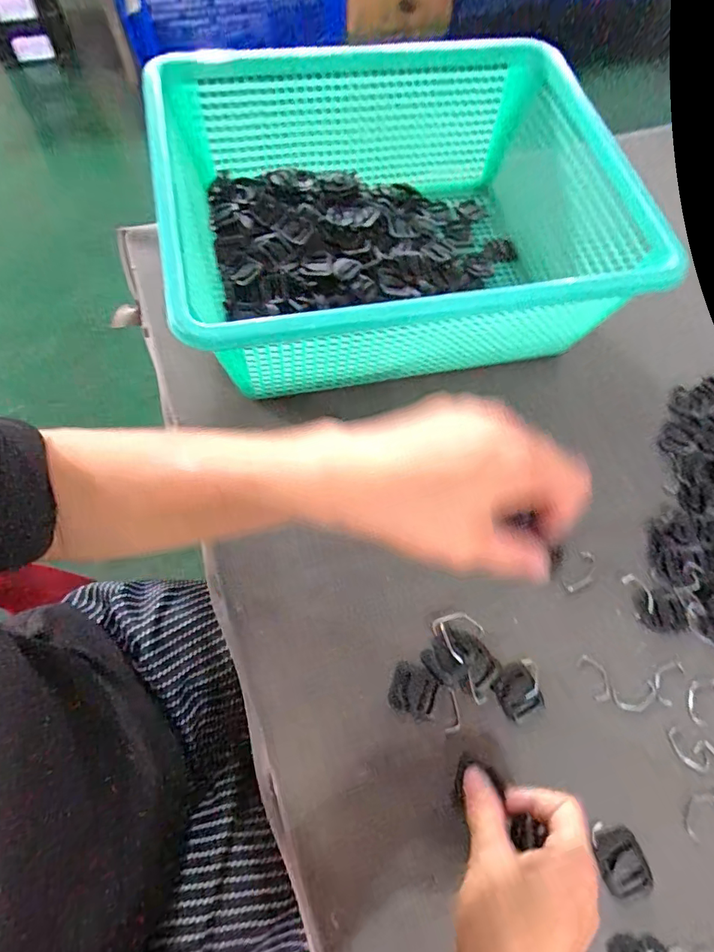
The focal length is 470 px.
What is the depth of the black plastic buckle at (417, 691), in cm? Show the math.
Edges: (421, 664), (406, 715)
True size ≈ 3.9 cm
Apparent size = sqrt((421 - 406)^2 + (715 - 664)^2) = 53 px
Depth = focal length * true size / apparent size = 470 * 3.9 / 53 = 34.6 cm
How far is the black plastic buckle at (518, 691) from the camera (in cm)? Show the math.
Edges: (507, 663), (526, 718)
True size ≈ 4.2 cm
Apparent size = sqrt((526 - 507)^2 + (718 - 663)^2) = 58 px
Depth = focal length * true size / apparent size = 470 * 4.2 / 58 = 34.0 cm
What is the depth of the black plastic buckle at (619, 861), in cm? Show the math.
Edges: (599, 823), (622, 900)
True size ≈ 5.3 cm
Apparent size = sqrt((622 - 599)^2 + (900 - 823)^2) = 80 px
Depth = focal length * true size / apparent size = 470 * 5.3 / 80 = 31.1 cm
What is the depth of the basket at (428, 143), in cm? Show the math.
Edges: (159, 252), (687, 252)
True size ≈ 48.8 cm
Apparent size = 687 - 159 = 528 px
Depth = focal length * true size / apparent size = 470 * 48.8 / 528 = 43.4 cm
